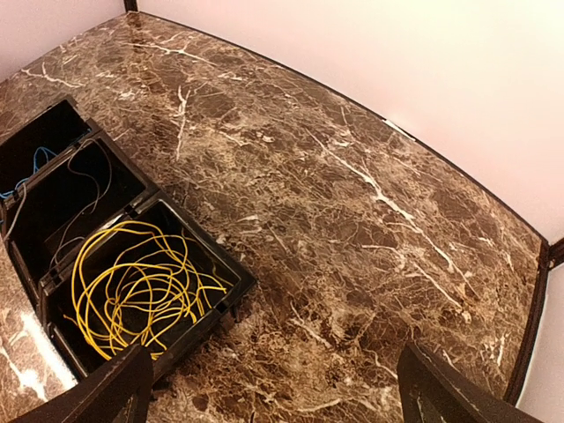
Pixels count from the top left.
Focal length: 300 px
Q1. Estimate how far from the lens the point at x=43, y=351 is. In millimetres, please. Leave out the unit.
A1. 233

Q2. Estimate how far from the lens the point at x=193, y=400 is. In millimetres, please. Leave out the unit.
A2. 234

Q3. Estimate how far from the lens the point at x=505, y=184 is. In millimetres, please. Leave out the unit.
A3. 402

